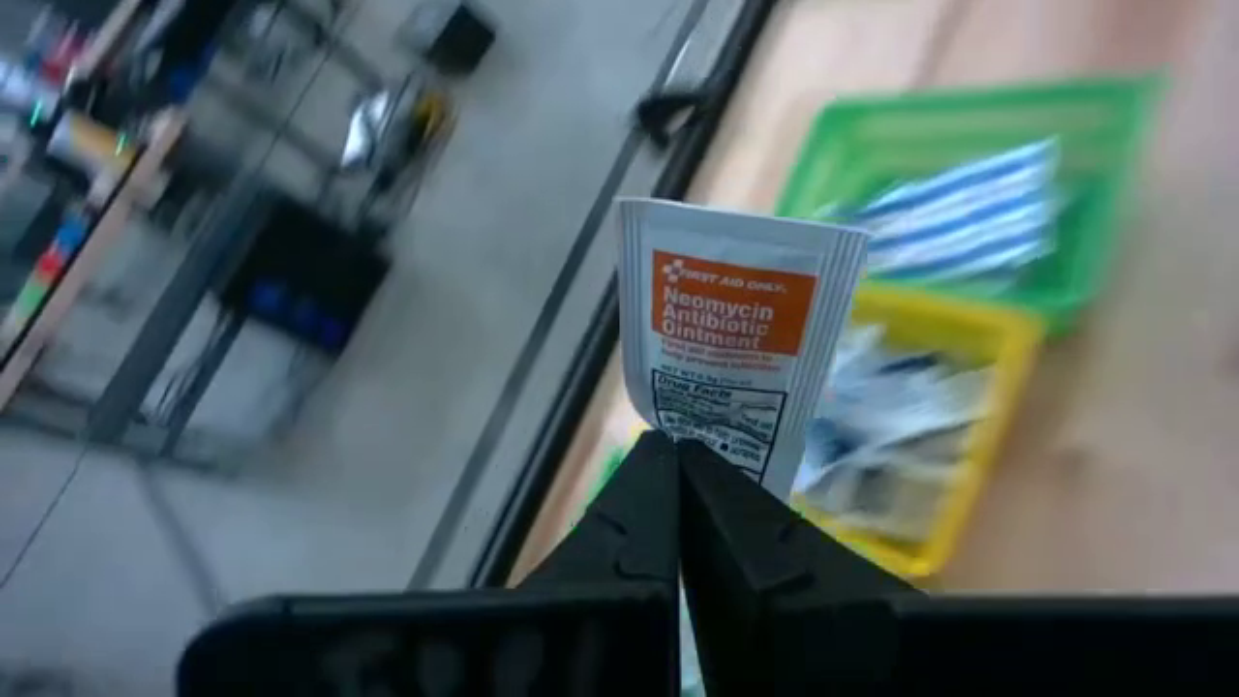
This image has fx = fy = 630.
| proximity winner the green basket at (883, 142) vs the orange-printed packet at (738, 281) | The orange-printed packet |
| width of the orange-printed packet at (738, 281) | 31 mm |
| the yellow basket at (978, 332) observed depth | 266 mm |
